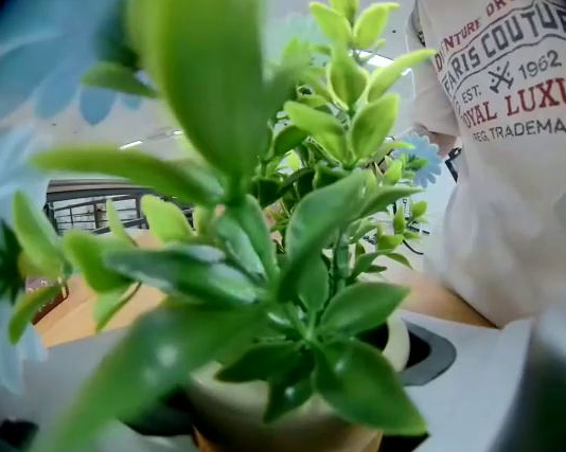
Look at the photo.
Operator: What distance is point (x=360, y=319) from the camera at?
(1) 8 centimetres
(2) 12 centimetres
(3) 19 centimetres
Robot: 1
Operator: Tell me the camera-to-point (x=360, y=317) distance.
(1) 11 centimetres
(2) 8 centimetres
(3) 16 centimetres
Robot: 2
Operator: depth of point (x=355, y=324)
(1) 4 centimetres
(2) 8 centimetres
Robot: 2
